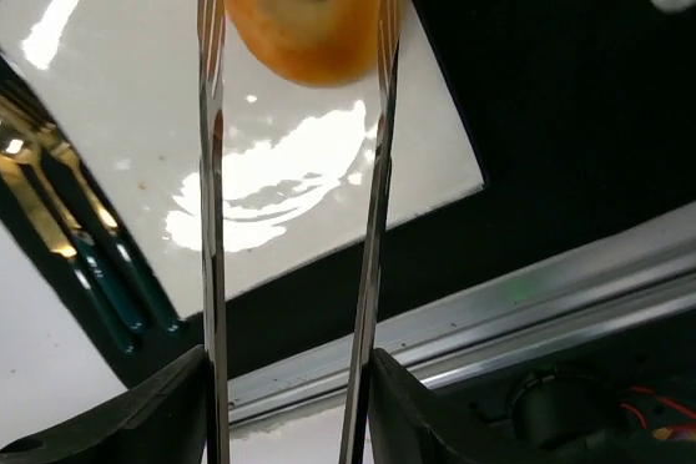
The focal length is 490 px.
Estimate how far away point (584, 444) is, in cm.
23.8
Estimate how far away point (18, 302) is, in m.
0.40
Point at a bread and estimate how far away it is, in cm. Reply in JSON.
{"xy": [303, 38], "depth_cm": 21.6}
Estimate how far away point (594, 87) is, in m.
0.23
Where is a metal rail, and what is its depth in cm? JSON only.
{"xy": [495, 332], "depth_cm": 32.0}
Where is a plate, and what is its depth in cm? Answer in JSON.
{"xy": [272, 200], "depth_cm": 29.0}
